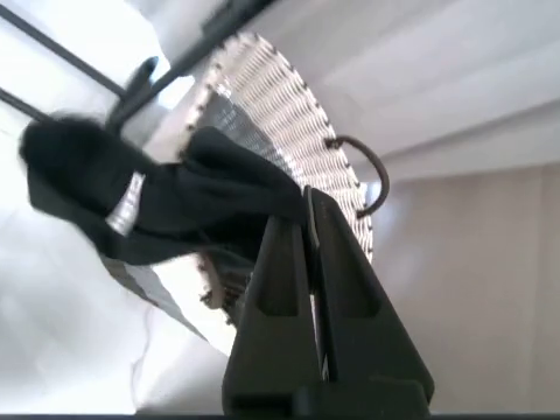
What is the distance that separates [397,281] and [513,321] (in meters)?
0.34

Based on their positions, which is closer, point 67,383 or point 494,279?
point 67,383

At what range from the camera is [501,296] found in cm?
100.2

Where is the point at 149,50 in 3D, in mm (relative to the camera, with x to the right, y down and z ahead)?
(-305, -373, 868)

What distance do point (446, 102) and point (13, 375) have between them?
41.48 inches

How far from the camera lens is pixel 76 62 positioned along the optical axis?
0.77 metres

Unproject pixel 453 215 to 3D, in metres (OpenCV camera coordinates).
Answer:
(0.544, 0.016, 1.199)

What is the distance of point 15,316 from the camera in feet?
2.35

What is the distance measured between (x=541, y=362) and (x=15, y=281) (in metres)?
1.16

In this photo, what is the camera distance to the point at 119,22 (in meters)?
0.82

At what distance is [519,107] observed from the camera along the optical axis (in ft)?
2.67

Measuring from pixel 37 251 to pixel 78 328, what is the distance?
0.612 feet

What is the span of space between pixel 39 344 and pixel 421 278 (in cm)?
102.0

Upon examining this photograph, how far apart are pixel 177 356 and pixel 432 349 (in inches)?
27.00

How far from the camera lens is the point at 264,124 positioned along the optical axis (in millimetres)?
685

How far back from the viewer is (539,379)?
34.14 inches

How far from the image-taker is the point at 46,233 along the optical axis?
750 millimetres

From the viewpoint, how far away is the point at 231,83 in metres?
0.61

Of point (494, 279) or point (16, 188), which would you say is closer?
point (16, 188)

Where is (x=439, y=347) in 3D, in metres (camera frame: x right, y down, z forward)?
(0.436, 0.377, 1.041)
